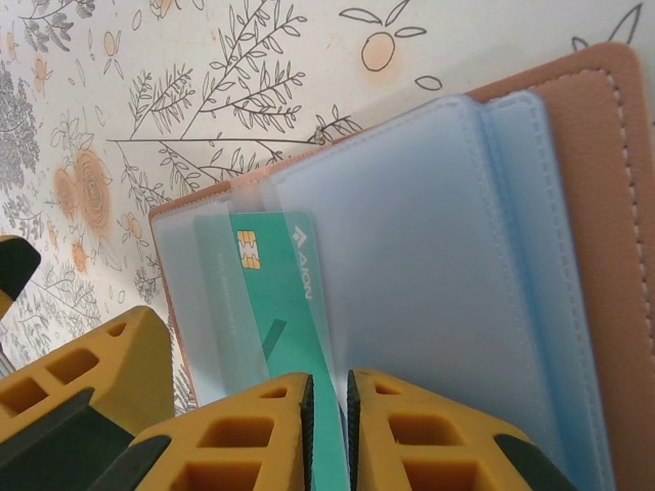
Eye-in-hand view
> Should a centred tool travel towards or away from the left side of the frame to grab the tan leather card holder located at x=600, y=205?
Away from
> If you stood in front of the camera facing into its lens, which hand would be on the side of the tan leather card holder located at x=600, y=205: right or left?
Left
